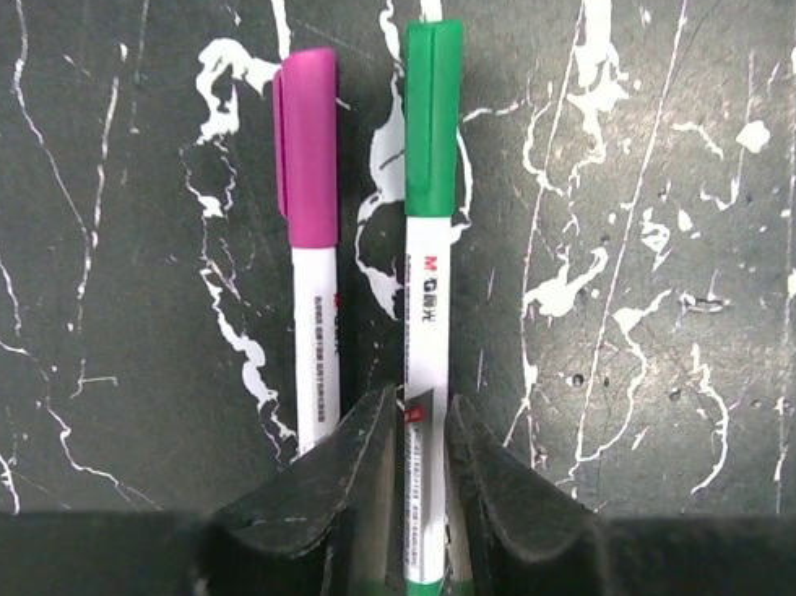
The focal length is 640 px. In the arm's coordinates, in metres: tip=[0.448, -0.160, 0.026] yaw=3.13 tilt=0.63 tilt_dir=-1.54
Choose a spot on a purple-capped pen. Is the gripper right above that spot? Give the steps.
Purple-capped pen: at (304, 82)
Spot straight below the gripper: (417, 403)
Error right in the picture ~ -0.024 m
Error up in the picture ~ 0.072 m
Picture right, in the arm's axes = (cos(yaw), sin(yaw)) = (cos(3.13), sin(3.13)) = (-1.000, 0.012)
Picture up, in the arm's axes = (-sin(yaw), cos(yaw)) = (-0.012, -1.000)
Move = error right * picture right + error up * picture up = -0.024 * (-1.000, 0.012) + 0.072 * (-0.012, -1.000) = (0.023, -0.072) m
New position = tip + move = (0.448, -0.160) + (0.023, -0.072) = (0.471, -0.232) m
Distance to move = sqrt(0.023**2 + (-0.072)**2) = 0.076 m
Lined up (within 0.02 m)? 0.076 >= 0.02, so no
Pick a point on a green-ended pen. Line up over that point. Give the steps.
Green-ended pen: at (434, 43)
Spot straight below the gripper: (417, 403)
Error right in the picture ~ 0.003 m
Error up in the picture ~ 0.078 m
Picture right, in the arm's axes = (cos(yaw), sin(yaw)) = (cos(3.13), sin(3.13)) = (-1.000, 0.012)
Picture up, in the arm's axes = (-sin(yaw), cos(yaw)) = (-0.012, -1.000)
Move = error right * picture right + error up * picture up = 0.003 * (-1.000, 0.012) + 0.078 * (-0.012, -1.000) = (-0.004, -0.078) m
New position = tip + move = (0.448, -0.160) + (-0.004, -0.078) = (0.444, -0.238) m
Distance to move = sqrt((-0.004)**2 + (-0.078)**2) = 0.078 m
Lined up to begin with (within 0.02 m)? 0.078 >= 0.02, so no
